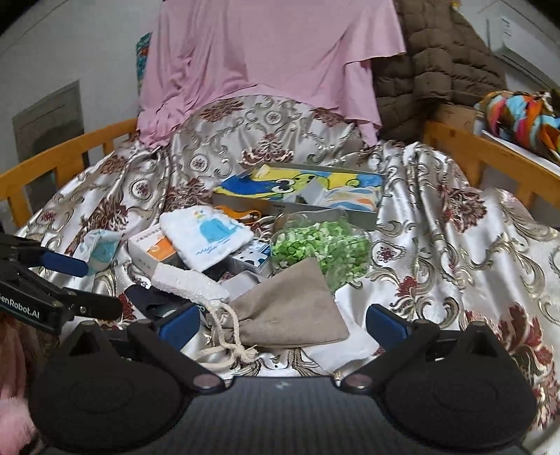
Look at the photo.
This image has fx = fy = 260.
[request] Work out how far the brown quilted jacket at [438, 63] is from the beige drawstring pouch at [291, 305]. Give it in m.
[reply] Straight line: 0.799 m.
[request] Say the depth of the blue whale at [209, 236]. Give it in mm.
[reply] Depth: 357 mm.
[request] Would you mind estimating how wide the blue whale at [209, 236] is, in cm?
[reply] 5.3 cm
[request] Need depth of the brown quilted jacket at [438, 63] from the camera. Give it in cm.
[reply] I'd say 53.2 cm.
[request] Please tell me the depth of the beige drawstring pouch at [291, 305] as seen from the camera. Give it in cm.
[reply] Roughly 27.4 cm from the viewpoint.
